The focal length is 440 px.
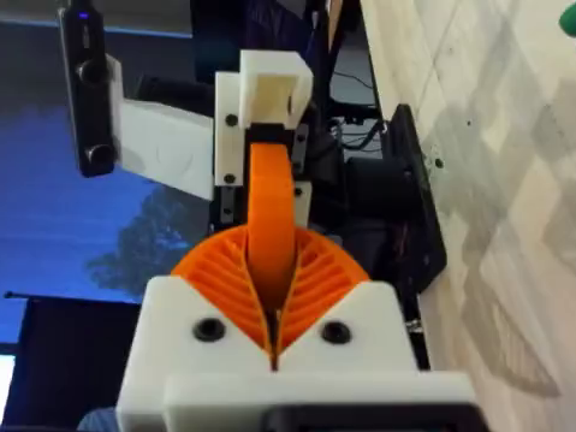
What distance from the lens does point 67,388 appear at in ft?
4.60

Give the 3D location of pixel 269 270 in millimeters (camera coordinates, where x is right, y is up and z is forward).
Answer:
(-7, -21, 171)

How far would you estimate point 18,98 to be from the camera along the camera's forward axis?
2737 mm

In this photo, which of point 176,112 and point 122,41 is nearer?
point 176,112

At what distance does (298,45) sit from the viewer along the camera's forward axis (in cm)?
105.7

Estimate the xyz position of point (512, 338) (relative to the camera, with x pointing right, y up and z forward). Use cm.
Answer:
(14.2, -7.8, 28.8)

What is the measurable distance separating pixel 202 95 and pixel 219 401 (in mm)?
286

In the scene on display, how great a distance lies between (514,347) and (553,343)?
36 millimetres

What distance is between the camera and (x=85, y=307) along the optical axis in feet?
5.16

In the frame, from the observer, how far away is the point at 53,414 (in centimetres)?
135.4

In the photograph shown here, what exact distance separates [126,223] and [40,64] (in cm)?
140.7

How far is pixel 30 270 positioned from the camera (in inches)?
89.03

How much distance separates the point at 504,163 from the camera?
30.9cm

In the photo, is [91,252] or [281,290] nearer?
[281,290]

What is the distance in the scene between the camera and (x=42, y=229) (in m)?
2.37

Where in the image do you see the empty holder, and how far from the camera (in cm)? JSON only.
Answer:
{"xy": [269, 89], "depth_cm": 22.4}

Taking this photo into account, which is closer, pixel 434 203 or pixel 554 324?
pixel 554 324

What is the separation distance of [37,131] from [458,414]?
3051 mm
